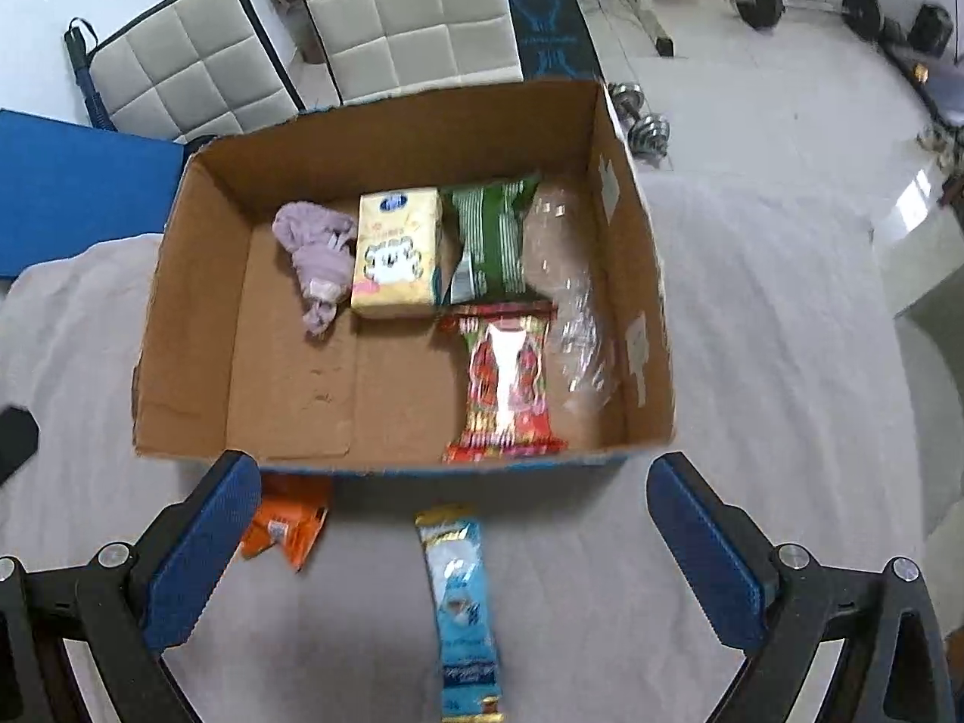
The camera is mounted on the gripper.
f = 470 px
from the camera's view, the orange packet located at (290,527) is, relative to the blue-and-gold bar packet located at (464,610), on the left.
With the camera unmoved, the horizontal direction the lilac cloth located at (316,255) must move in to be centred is right.
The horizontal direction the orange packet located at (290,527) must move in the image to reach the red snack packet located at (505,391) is right.
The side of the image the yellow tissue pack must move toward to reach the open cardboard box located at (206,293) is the left.
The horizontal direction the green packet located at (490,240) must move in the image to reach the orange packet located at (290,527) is left.
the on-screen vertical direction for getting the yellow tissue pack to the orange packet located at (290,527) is down
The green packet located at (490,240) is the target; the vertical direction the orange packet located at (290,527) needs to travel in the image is up.
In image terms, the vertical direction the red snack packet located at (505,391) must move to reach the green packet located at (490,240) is up.
